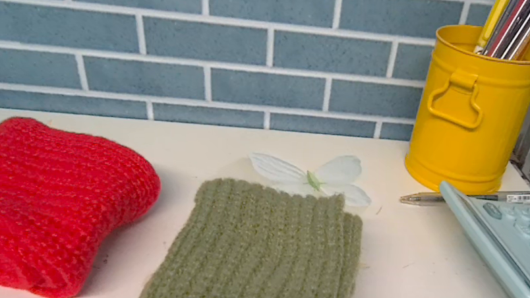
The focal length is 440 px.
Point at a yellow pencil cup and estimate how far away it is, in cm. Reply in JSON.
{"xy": [476, 95], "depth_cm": 35.6}
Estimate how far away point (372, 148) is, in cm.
46.5
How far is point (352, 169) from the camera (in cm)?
42.3
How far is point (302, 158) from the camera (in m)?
0.431
